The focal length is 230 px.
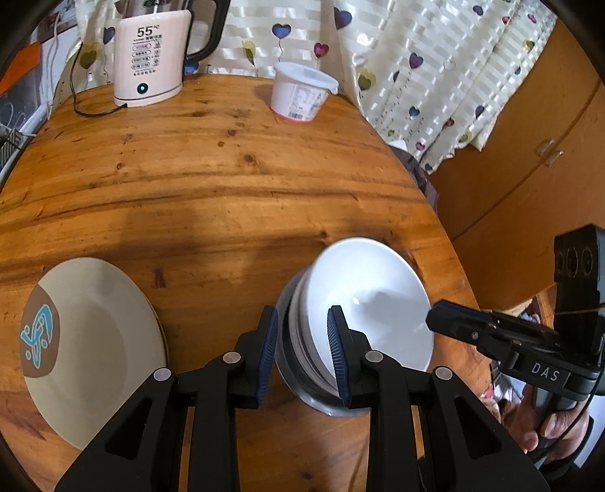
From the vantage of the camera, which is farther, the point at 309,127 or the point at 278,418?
the point at 309,127

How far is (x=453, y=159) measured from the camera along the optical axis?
2.625 ft

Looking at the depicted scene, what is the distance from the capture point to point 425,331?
0.150 m

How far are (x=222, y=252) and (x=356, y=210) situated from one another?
18.0 centimetres

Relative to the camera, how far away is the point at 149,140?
240mm

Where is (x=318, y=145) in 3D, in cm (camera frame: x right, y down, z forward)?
(2.9, -17.6, 35.0)

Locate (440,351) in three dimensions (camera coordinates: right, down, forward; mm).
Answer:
(175, 124, 235)

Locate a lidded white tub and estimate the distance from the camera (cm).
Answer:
[301, 93], 31.3 cm

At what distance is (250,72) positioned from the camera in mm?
432

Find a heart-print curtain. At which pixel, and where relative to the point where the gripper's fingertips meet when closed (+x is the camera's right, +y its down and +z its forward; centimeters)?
[435, 76], offset (47.8, -66.3, 40.7)

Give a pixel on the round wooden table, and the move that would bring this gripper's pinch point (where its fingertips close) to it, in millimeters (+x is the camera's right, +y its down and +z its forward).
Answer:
(227, 182), offset (-84, -116, 118)

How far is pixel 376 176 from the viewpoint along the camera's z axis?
361mm

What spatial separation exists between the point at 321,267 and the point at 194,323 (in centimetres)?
11.3

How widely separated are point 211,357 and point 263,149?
0.266m

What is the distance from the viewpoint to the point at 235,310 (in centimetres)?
18.6

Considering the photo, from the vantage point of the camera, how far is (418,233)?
0.324 metres

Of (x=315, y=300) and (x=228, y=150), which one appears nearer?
(x=315, y=300)

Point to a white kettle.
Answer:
(148, 61)

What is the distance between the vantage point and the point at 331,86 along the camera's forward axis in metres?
0.314

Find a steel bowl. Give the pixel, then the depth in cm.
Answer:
(321, 397), 13.2 cm

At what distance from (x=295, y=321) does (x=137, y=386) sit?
0.378 ft

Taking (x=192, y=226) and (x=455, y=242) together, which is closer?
(x=192, y=226)
